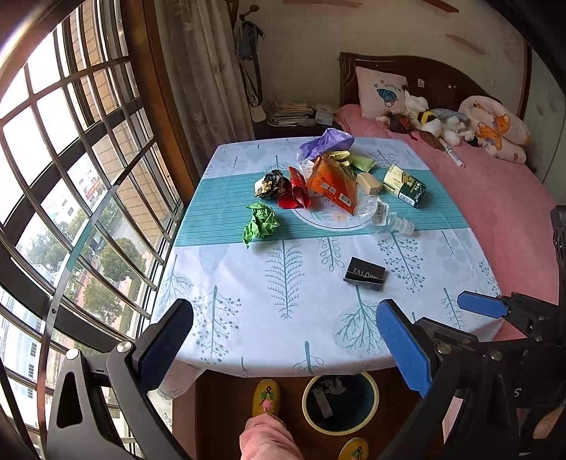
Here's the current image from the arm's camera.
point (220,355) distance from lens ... 271 millimeters
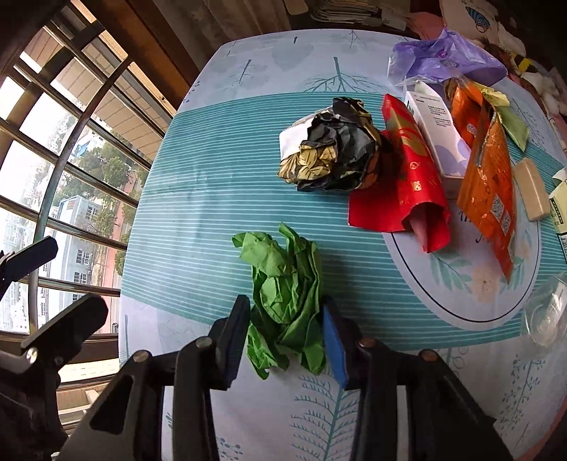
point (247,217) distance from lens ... 167 millimeters
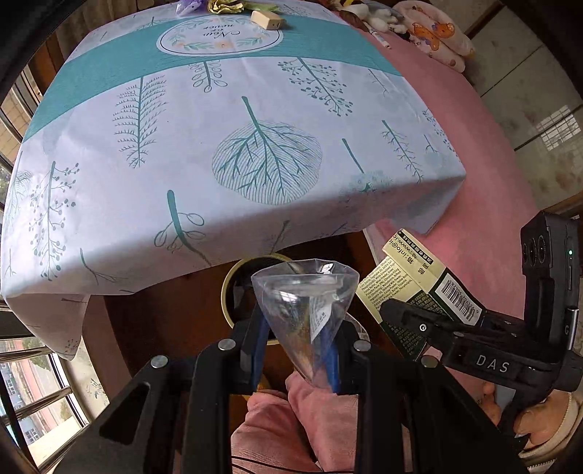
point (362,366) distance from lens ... 70 millimeters
